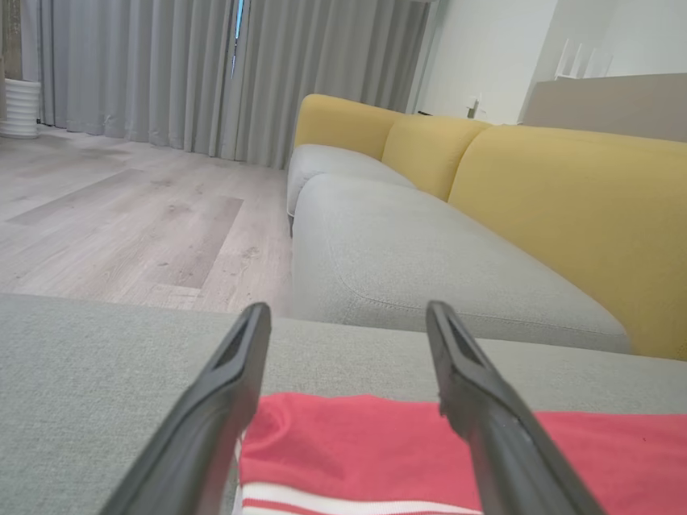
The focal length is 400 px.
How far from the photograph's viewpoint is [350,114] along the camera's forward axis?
268.5cm

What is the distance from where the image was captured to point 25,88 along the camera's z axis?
2.494 m

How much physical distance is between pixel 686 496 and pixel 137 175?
102.22 inches

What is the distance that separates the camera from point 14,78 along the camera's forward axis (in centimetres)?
252.0

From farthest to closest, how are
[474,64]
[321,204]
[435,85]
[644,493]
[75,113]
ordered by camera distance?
[75,113]
[435,85]
[474,64]
[321,204]
[644,493]

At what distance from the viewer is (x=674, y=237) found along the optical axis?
686 millimetres

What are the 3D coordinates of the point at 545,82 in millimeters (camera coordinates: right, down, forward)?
(841, -730, 1664)

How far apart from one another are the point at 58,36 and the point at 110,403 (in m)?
3.906

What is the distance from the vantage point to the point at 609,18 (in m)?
1.683

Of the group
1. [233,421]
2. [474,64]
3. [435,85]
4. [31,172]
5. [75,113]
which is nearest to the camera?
[233,421]

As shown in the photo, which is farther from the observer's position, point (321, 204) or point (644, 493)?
point (321, 204)

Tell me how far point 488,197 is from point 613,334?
76.0 cm

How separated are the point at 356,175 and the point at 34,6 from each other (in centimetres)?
313.9

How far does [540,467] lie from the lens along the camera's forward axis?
59 mm

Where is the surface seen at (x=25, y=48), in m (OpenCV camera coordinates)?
(-2.179, -1.435, 2.688)

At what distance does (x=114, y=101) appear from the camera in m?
3.250

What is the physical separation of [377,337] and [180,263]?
42.91 inches

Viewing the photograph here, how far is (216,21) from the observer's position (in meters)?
3.163

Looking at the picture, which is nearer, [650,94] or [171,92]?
[650,94]

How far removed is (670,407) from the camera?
1.166ft

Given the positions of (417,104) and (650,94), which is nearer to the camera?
(650,94)

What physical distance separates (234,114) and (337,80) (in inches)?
36.22

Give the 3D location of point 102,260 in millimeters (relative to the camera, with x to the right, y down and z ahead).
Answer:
(-748, 10, 1210)
